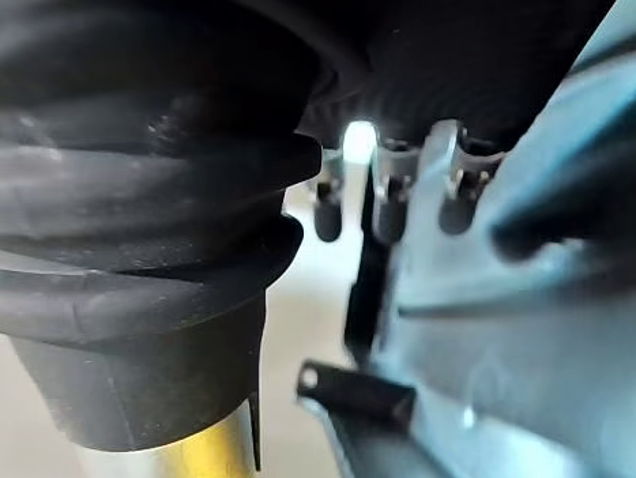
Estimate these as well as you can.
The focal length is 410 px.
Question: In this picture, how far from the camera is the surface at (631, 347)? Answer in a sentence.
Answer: The camera sees the surface at (631, 347) at a depth of 86 mm.

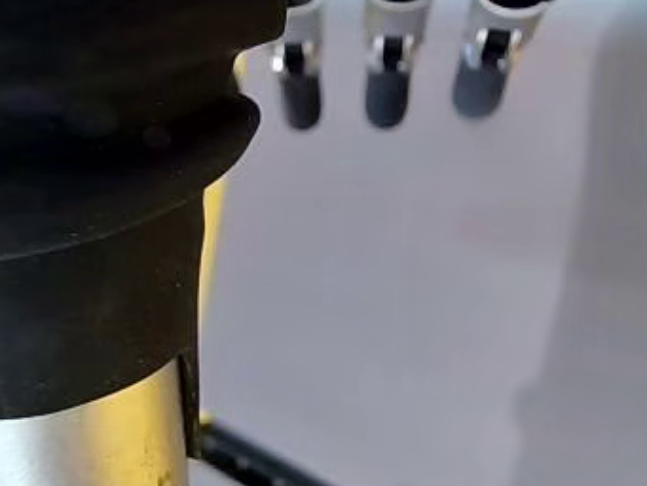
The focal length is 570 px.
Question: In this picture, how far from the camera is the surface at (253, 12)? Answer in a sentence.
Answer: The camera sees the surface at (253, 12) at a depth of 66 mm.

